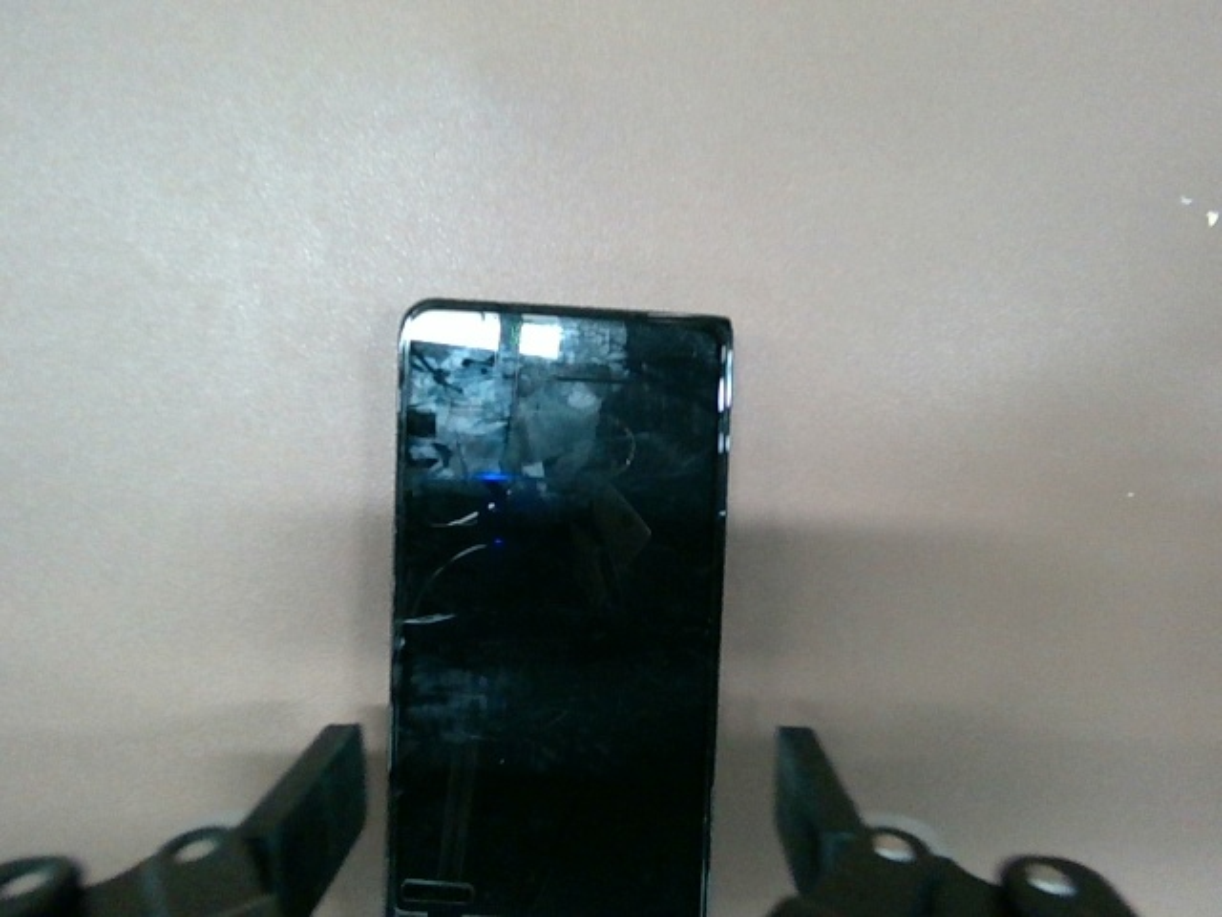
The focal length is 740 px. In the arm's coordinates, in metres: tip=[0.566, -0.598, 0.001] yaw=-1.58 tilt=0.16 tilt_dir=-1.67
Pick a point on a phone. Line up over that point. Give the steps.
Phone: at (566, 430)
Where the gripper would land: (570, 746)
Error right in the image ≈ -0.001 m
Error up in the image ≈ 0.071 m
Image right, in the arm's axes = (cos(yaw), sin(yaw)) = (cos(-1.58), sin(-1.58)) = (-0.009, -1.000)
Image up, in the arm's axes = (-sin(yaw), cos(yaw)) = (1.000, -0.009)
Move = error right · image right + error up · image up = -0.001 · (-0.009, -1.000) + 0.071 · (1.000, -0.009) = (0.071, 0.000) m
Goal = tip + move = (0.566, -0.598) + (0.071, 0.000) = (0.637, -0.598) m
Distance to move = √(0.071² + 0.000²) = 0.071 m
Already lined up (within 0.02 m)? 0.071 ≥ 0.02, so no
